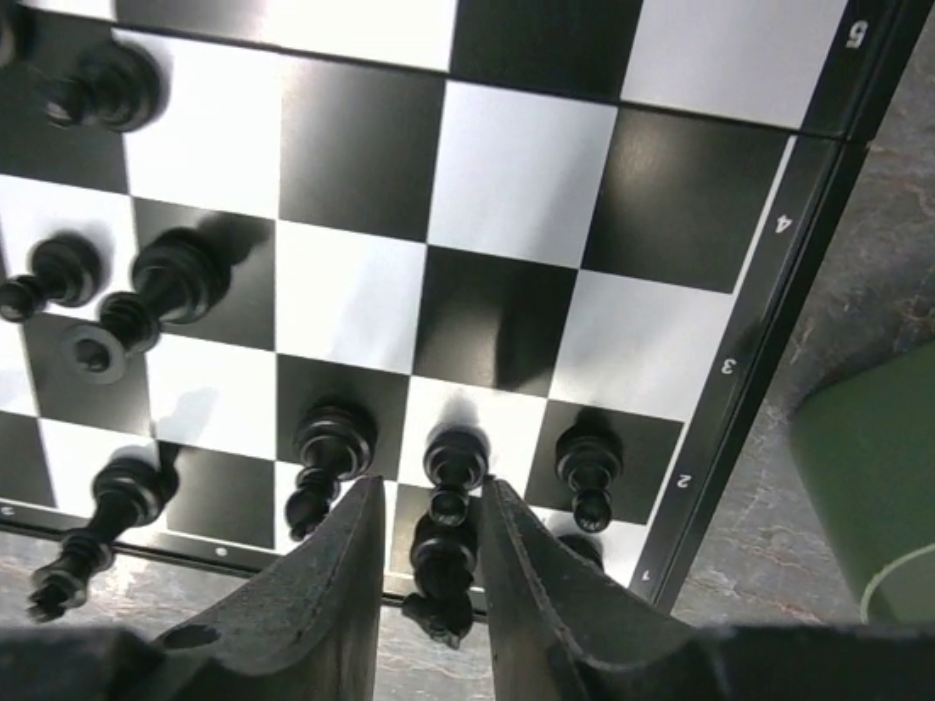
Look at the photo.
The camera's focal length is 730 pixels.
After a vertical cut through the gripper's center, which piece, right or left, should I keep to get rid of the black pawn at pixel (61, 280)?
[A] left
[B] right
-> [B] right
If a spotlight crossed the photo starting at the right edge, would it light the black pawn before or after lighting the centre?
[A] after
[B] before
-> [A] after
